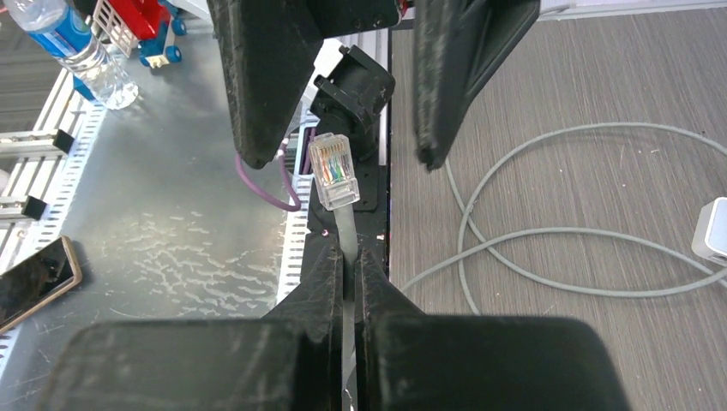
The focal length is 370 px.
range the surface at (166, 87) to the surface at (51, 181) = 23cm
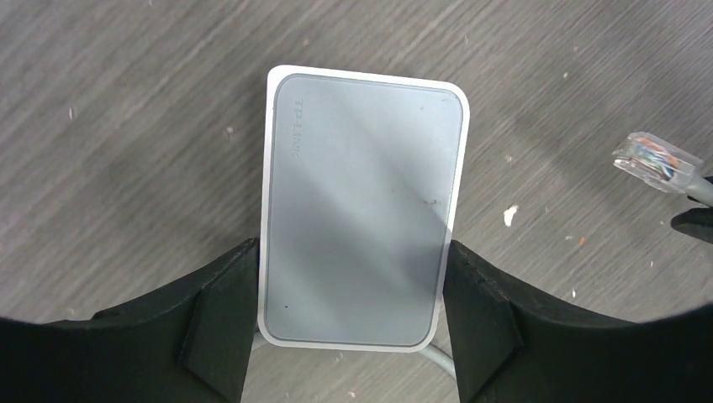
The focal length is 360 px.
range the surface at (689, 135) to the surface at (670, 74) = 4cm
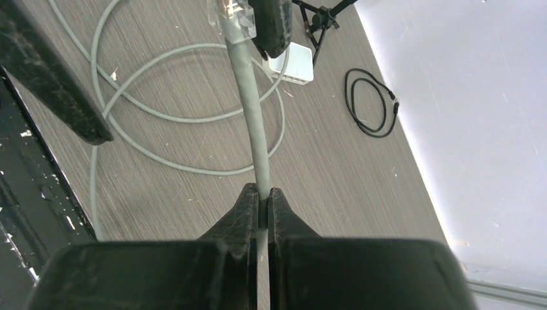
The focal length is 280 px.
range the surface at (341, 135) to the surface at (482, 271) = 59cm
